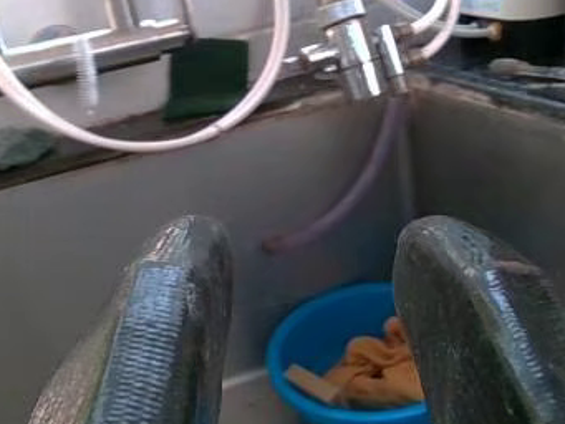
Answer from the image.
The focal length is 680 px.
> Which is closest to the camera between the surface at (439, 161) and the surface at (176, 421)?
surface at (176, 421)
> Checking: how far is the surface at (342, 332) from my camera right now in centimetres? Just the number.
54.1
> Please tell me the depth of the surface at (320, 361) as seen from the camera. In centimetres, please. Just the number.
53.2
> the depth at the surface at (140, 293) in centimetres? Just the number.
6.9
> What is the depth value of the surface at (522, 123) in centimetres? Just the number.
41.0
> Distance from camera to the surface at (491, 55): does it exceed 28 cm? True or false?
true
